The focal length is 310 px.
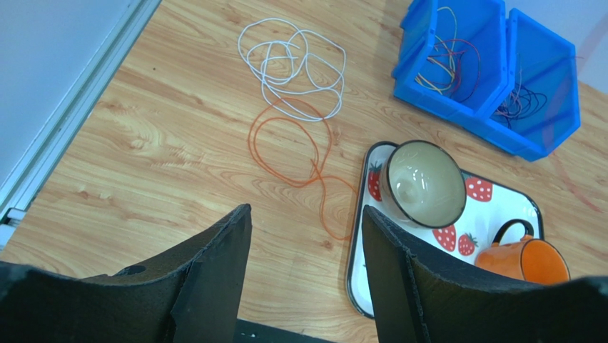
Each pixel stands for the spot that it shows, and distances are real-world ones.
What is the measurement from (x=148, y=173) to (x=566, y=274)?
0.58m

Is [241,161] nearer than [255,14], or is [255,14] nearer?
[241,161]

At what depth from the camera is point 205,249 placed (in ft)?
0.29

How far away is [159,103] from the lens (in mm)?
419

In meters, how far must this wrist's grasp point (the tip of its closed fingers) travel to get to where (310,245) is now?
0.28

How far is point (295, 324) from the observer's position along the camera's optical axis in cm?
38.0

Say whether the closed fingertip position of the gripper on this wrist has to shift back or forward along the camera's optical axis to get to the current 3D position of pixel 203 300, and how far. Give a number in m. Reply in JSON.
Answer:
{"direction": "back", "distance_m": 0.070}

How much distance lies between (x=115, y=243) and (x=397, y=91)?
46.5cm

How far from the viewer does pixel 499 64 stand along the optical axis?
1.672 feet

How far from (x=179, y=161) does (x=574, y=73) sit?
0.70 m

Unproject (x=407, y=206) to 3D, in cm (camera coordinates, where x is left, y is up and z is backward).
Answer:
(-14.9, -5.0, -46.8)

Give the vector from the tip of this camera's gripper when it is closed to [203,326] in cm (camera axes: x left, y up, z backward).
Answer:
(2.6, -2.1, 6.9)

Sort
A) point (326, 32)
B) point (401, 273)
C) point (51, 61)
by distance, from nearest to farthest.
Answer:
point (401, 273) → point (51, 61) → point (326, 32)

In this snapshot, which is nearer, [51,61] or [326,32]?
[51,61]

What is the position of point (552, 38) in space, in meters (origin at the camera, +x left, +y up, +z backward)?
(-0.472, 0.261, -0.590)

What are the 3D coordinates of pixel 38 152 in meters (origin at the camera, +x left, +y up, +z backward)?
(0.325, 0.026, -0.367)

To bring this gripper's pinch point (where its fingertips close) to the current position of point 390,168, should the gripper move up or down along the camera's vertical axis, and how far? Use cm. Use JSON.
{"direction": "up", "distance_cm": 2.7}

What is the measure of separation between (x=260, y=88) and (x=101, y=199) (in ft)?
0.85

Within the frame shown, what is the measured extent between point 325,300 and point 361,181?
17.6 cm

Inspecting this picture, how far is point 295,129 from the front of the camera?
18.55 inches

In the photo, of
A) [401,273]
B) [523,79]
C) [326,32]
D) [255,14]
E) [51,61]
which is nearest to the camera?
[401,273]

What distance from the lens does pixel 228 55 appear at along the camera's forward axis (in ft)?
1.57

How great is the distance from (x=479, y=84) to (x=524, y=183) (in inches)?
8.49

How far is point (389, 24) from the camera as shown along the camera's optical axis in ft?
2.04

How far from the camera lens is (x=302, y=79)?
0.51 meters

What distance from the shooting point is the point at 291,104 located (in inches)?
19.06

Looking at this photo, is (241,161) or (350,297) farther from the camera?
(241,161)
